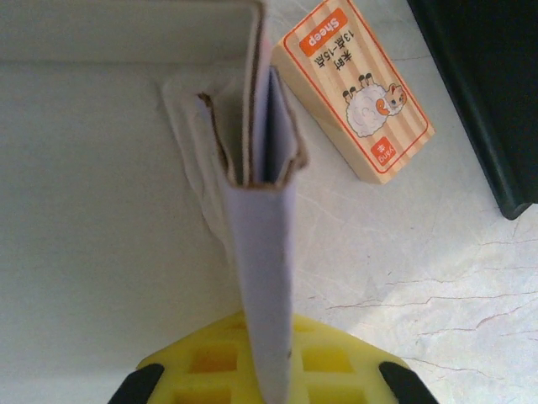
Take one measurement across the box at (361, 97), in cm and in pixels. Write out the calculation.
Actual span ≈ 5.8 cm
Edge pixels: (302, 21), (409, 160)
Apparent span = √((409 − 302)² + (160 − 21)²) = 175 px
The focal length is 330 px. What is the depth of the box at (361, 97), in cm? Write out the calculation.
Depth = focal length × actual span / apparent span = 330 × 5.8 / 175 = 10.9 cm
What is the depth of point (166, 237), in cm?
11.2
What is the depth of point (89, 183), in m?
0.102
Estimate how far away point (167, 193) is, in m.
0.109
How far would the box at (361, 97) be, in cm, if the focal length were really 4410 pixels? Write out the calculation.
Depth = focal length × actual span / apparent span = 4410 × 5.8 / 175 = 146.2 cm
